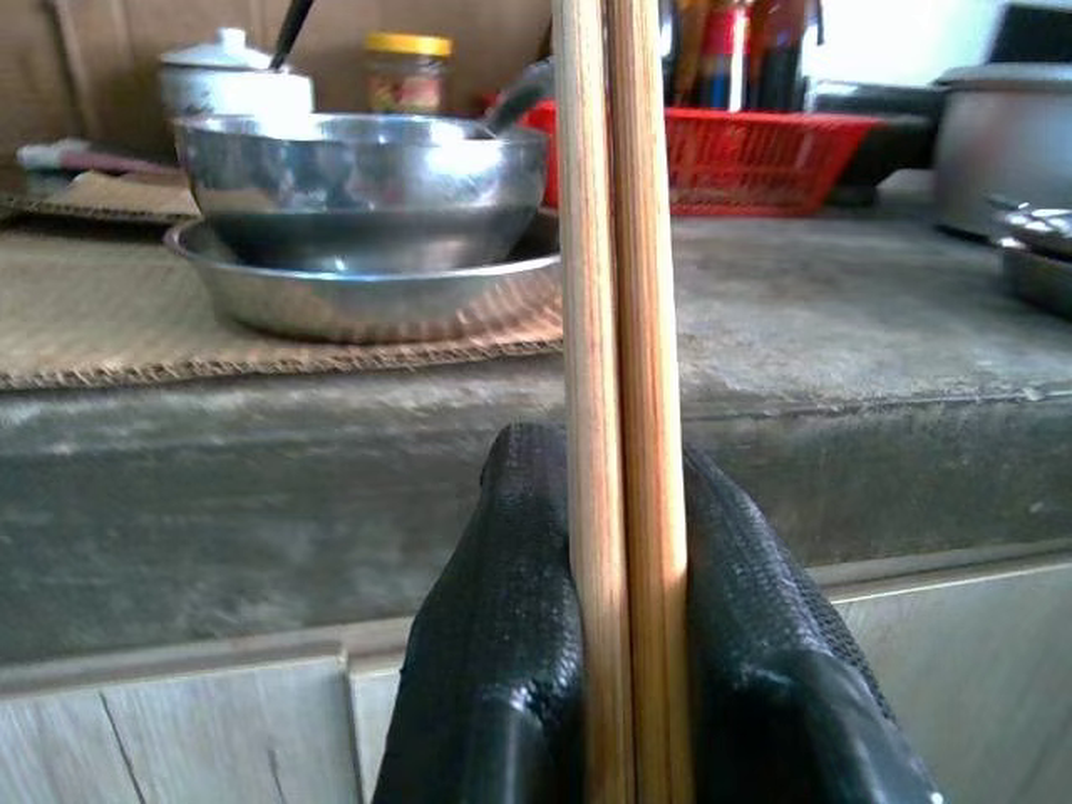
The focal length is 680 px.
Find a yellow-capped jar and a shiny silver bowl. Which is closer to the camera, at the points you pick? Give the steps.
Yellow-capped jar: at (404, 62), depth ≈ 57.9 cm
Shiny silver bowl: at (362, 193), depth ≈ 23.0 cm
Compare the depths: 23.0 < 57.9
Answer: shiny silver bowl
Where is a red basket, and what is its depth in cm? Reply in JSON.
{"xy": [734, 163], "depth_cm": 55.6}
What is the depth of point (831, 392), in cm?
24.8
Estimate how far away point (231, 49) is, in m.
0.557
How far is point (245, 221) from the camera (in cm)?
24.2
